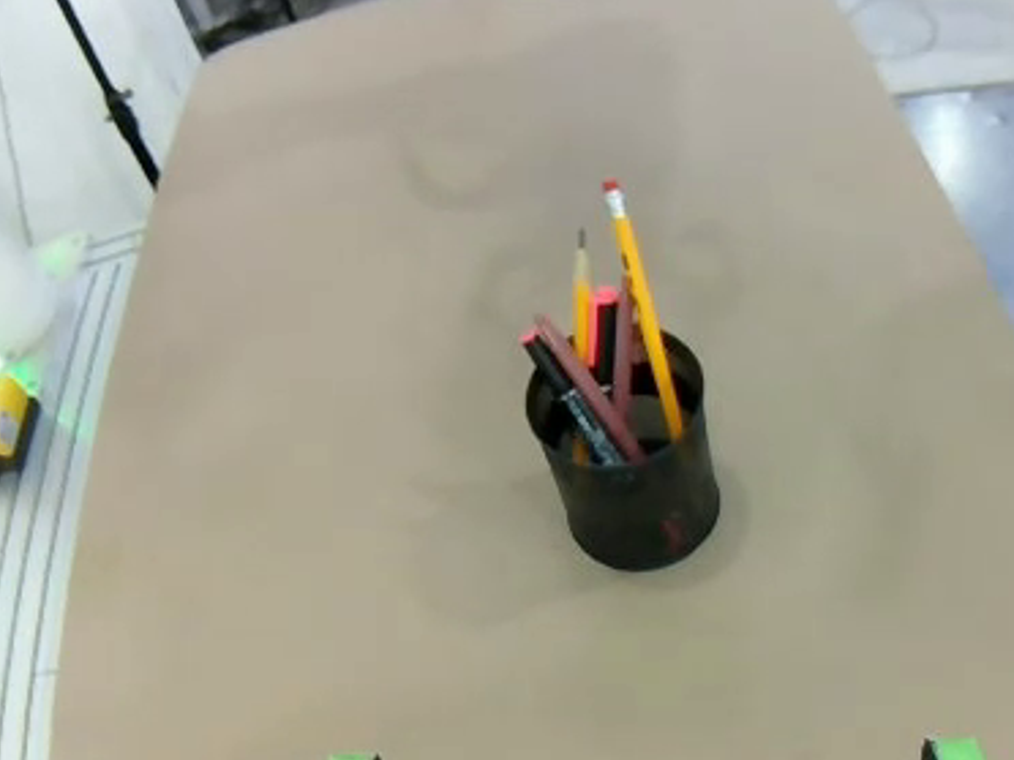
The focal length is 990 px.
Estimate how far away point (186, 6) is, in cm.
262.6
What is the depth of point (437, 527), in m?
0.54
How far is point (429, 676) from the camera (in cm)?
48.9
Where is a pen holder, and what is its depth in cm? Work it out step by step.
Location: (641, 518)
Edges: (556, 484), (707, 439)
Apparent span = √((707 - 556)² + (484 - 439)²) = 158 px
Actual span ≈ 7.4 cm
Depth = focal length · actual span / apparent span = 990 · 7.4 / 158 = 46.4 cm
